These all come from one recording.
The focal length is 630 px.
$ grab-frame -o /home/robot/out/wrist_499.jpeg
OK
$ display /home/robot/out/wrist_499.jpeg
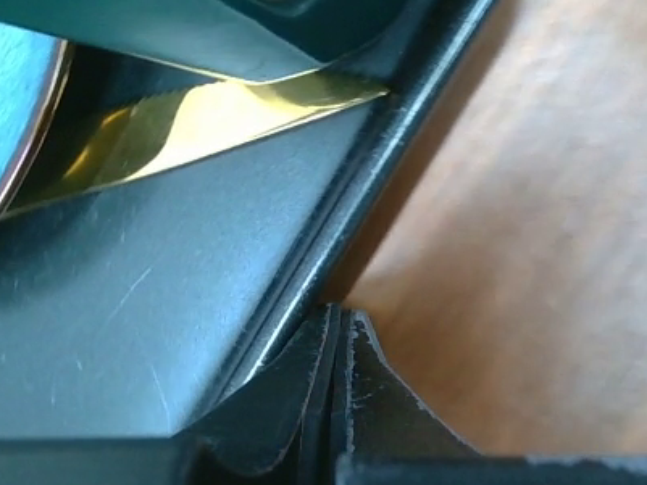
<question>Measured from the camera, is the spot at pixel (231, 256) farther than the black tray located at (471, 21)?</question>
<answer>yep</answer>
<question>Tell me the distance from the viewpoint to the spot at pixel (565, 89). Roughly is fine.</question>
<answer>13 cm</answer>
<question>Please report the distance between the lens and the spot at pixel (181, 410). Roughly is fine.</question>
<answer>17 cm</answer>
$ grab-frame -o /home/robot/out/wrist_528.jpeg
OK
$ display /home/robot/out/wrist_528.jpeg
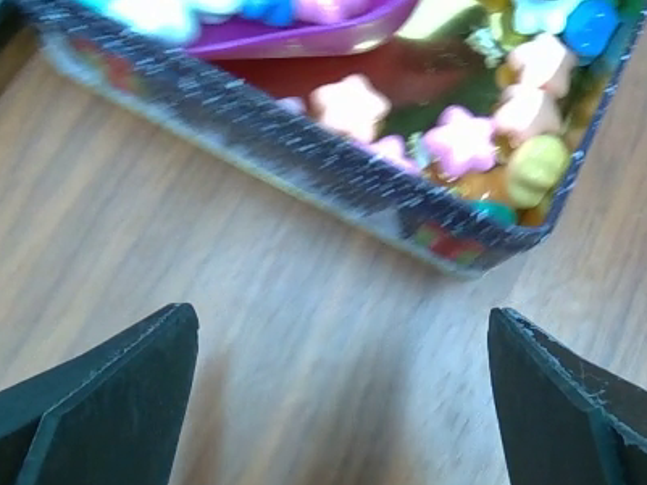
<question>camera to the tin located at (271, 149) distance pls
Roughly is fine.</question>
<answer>18 cm</answer>
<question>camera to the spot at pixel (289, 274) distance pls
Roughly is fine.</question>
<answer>20 cm</answer>
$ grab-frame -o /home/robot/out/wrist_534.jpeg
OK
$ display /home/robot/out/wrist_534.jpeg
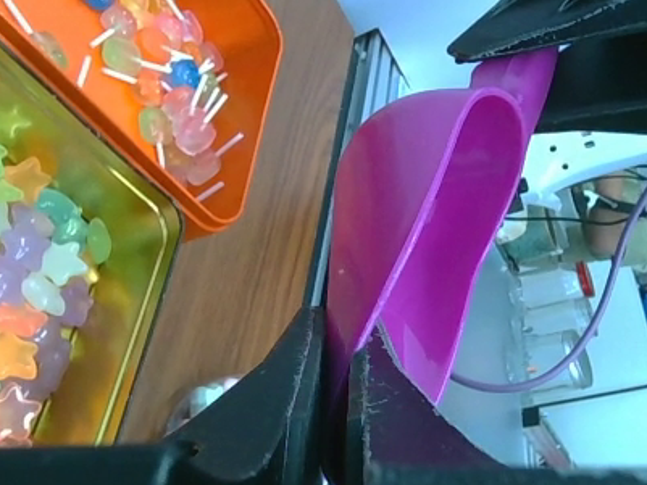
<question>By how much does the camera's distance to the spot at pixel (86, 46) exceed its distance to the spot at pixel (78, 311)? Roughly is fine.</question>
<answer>6 cm</answer>
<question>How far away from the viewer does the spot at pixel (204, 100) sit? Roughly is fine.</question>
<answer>39 cm</answer>
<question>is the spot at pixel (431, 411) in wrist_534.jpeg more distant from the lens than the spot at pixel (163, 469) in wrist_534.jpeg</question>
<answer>yep</answer>
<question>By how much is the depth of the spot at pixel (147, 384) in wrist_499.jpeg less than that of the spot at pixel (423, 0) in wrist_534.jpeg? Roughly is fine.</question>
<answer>59 cm</answer>
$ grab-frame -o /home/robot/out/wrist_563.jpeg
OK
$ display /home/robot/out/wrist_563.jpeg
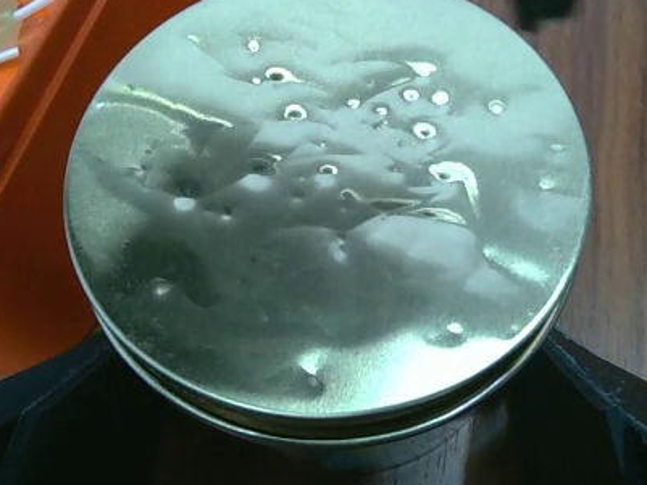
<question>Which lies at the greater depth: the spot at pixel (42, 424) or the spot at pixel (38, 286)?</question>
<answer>the spot at pixel (38, 286)</answer>
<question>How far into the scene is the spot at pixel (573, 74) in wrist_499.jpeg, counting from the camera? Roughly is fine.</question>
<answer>13 cm</answer>
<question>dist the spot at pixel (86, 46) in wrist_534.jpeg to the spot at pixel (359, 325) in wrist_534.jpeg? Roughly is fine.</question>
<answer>29 cm</answer>
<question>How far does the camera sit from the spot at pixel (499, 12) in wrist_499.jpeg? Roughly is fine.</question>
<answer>14 cm</answer>
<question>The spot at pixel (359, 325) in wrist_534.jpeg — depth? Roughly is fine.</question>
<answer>12 cm</answer>
